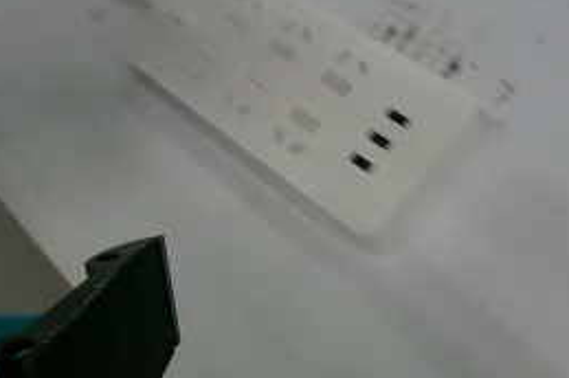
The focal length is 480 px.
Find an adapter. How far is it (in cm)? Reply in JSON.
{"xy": [352, 121], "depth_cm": 23.8}
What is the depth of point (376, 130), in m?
0.232
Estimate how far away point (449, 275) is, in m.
0.234
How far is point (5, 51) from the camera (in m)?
0.376
